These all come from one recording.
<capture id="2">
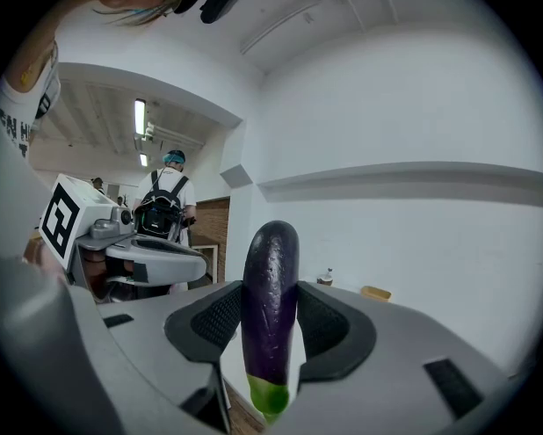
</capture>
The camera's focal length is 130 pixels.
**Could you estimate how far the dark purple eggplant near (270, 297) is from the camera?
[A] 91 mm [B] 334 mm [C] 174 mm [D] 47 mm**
A

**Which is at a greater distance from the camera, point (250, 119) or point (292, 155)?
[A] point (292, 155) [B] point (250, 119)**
B

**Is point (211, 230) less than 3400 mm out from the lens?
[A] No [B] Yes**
B

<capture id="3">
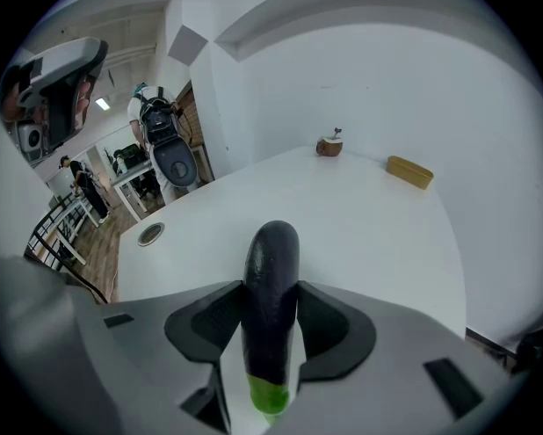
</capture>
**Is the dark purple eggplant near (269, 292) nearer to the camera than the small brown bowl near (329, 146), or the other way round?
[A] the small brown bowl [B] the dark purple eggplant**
B

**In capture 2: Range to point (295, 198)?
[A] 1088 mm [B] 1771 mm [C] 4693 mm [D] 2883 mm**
A

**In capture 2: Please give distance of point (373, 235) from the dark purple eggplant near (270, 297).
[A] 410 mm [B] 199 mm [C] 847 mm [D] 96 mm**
C

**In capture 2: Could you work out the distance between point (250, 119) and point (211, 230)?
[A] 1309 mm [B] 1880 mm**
B

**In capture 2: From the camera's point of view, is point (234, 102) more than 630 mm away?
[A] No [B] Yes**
B

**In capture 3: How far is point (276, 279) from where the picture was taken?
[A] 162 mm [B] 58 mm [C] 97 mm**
C

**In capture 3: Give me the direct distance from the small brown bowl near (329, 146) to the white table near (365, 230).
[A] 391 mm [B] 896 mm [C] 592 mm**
A

